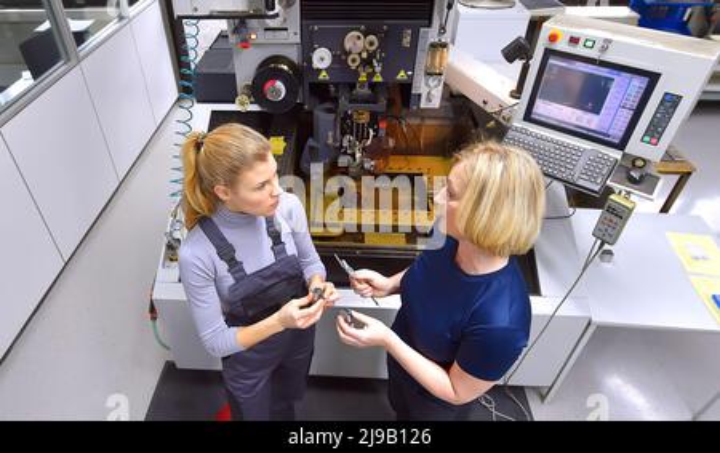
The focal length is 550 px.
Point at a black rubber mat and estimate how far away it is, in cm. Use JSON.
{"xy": [312, 407], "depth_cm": 250.0}
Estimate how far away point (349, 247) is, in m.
2.141
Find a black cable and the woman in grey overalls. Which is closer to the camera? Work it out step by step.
Black cable: at (559, 304), depth ≈ 213.6 cm
Woman in grey overalls: at (250, 269), depth ≈ 172.1 cm
Compare the depths: 172.1 < 213.6
Closer: woman in grey overalls
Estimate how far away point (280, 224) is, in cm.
177.7
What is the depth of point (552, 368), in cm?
240.3
